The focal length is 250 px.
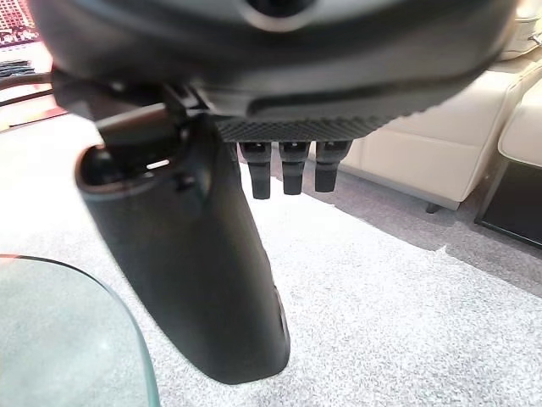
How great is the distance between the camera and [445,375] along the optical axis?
441 millimetres

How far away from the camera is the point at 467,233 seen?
700mm

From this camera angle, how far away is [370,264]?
2.176 feet

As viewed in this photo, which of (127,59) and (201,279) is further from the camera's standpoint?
(201,279)

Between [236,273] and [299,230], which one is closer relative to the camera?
[236,273]

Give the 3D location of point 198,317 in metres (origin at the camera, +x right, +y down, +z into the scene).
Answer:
(-0.021, 0.032, 0.077)

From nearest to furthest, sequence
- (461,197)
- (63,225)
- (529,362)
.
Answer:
1. (529,362)
2. (461,197)
3. (63,225)

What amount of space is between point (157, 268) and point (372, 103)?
65mm

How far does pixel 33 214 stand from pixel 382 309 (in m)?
1.475

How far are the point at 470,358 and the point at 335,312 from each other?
0.243m

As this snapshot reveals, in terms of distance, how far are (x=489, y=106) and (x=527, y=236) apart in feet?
1.166

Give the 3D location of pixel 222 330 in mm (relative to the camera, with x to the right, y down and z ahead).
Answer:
(-15, 37, 80)

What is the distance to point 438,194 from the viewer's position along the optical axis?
0.697 metres

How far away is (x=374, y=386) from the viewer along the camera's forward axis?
0.443 metres

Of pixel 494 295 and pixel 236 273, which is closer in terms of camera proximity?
pixel 236 273

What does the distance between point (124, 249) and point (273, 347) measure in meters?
0.061

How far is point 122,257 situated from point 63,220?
130.7cm

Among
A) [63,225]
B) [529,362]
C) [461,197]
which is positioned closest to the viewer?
[529,362]

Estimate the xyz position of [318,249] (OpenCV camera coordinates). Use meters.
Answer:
(0.136, 0.112, 0.727)

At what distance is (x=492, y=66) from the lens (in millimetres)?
582

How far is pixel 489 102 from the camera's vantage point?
0.528m

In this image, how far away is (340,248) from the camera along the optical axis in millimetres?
722

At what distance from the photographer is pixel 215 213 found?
0.069m
